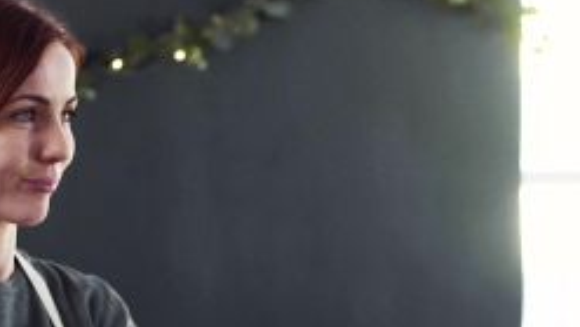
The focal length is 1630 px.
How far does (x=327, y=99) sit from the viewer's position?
172 inches

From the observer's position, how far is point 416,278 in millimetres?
4420

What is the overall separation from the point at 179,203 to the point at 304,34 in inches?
22.0

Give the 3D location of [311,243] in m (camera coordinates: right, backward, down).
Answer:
(0.06, -4.35, 0.21)

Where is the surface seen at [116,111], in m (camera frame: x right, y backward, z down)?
(-0.45, -4.24, -0.13)

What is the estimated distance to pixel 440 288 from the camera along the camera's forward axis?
4.43 meters

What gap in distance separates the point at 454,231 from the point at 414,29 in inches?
21.8

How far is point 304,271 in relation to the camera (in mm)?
4347

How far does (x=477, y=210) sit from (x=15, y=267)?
8.89 feet

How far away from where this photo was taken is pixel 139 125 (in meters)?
4.25

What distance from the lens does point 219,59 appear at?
4.31m

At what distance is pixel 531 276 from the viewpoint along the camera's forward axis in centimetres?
496

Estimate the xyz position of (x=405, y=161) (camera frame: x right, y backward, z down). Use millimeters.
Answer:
(308, -4413, -6)

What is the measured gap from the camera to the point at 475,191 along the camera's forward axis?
446 cm

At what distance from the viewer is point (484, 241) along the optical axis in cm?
446

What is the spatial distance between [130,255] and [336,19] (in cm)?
83

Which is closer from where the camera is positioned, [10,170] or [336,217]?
[10,170]

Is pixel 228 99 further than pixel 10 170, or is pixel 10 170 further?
pixel 228 99

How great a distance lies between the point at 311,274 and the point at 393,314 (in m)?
0.25

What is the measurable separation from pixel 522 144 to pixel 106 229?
4.41 feet
